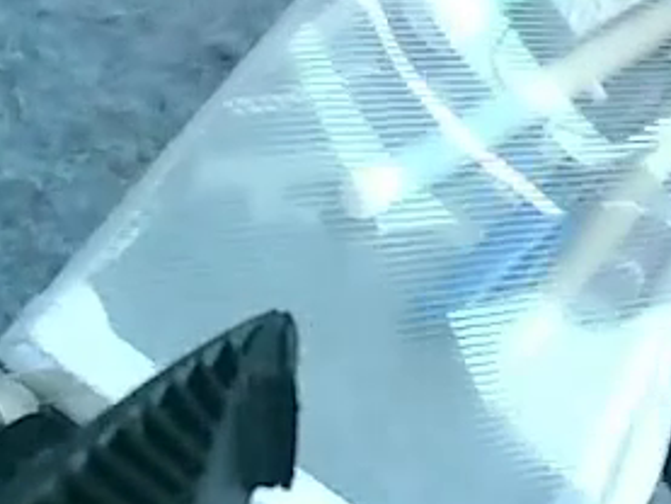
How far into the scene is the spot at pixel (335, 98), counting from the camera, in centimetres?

25.2 centimetres.

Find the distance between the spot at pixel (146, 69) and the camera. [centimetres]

24.2 centimetres.

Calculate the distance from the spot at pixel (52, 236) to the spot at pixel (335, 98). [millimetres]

71 millimetres.

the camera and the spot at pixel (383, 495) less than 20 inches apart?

Yes.

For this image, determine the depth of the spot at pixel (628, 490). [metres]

0.232 metres.

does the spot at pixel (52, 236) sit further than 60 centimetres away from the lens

No.

